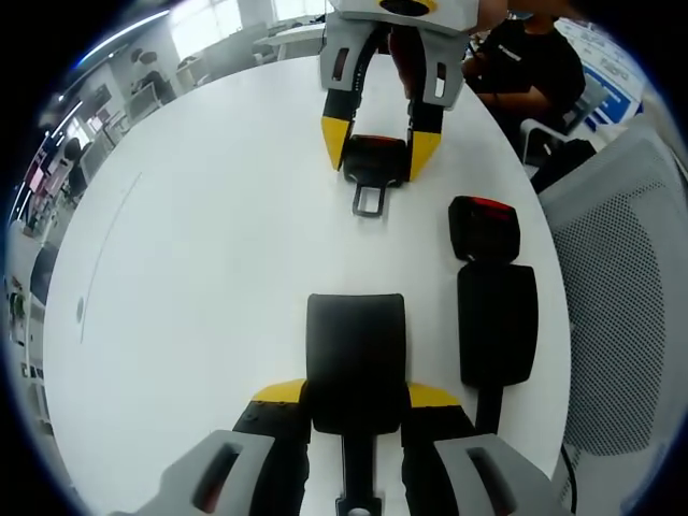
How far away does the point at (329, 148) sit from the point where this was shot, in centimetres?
Approx. 15.9 centimetres
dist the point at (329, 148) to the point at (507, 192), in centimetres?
Approx. 16.9 centimetres
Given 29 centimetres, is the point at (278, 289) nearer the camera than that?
Yes
